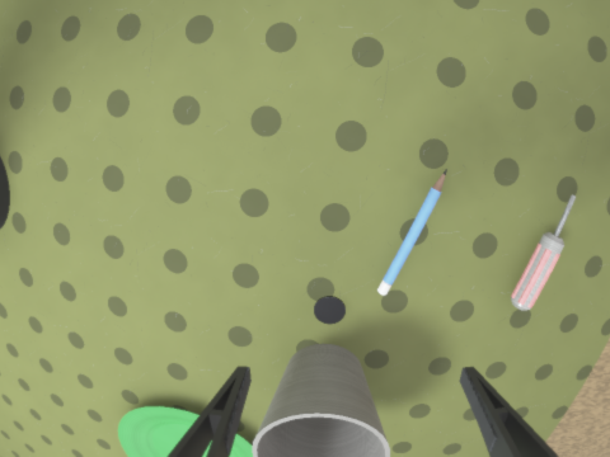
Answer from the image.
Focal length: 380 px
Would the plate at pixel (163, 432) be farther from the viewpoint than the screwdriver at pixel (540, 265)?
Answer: Yes.
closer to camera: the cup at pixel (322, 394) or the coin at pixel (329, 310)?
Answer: I'd say the cup.
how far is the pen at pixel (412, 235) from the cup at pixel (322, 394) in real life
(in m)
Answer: About 0.113 m, straight-line.
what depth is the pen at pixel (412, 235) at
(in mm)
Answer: 232 mm from the camera.
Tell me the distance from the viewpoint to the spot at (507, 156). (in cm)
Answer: The camera is 21.7 cm from the spot at (507, 156).
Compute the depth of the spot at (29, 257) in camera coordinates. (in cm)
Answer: Its depth is about 27.3 cm.
